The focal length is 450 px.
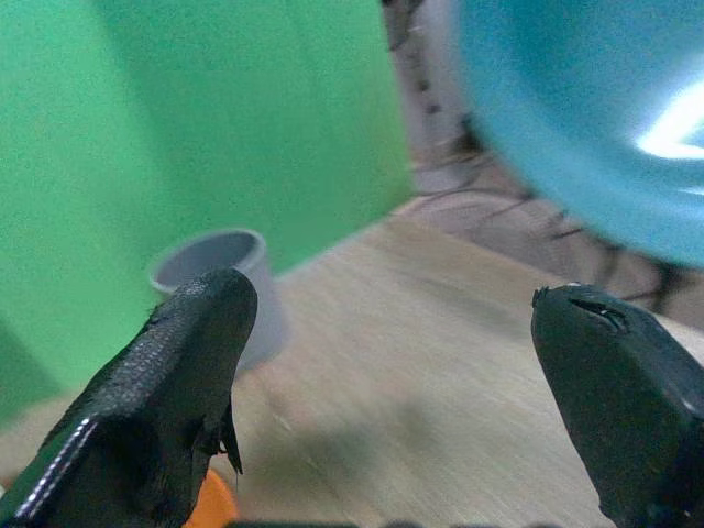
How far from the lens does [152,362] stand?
65mm

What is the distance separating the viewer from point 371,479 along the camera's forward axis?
0.238 meters

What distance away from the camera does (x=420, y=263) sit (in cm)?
39.6

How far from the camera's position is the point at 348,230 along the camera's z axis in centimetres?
46.5

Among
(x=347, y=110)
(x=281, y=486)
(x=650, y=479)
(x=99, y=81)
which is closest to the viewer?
(x=650, y=479)

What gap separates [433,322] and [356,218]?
175mm

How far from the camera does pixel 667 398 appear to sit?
0.062 metres

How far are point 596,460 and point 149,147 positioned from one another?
354 mm

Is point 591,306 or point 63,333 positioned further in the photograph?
point 63,333

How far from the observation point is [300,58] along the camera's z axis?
0.380 metres

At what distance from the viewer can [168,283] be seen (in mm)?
331

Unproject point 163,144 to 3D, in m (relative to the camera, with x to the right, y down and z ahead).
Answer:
(-0.151, -0.095, 0.345)

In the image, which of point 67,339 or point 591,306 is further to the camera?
point 67,339

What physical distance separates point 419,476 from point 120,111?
31.6 cm

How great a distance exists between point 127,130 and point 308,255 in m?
0.194

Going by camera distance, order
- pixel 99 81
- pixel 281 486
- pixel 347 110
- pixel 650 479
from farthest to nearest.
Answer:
pixel 347 110, pixel 99 81, pixel 281 486, pixel 650 479

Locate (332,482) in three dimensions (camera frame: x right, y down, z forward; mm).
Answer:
(-14, 116, 242)

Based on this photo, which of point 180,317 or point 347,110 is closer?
point 180,317

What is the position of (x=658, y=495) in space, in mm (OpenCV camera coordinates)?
(44, 33, 65)

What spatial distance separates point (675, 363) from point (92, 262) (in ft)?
1.234

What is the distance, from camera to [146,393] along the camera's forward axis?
0.203 ft

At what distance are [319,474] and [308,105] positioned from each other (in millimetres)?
300

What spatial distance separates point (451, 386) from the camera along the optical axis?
27.6cm
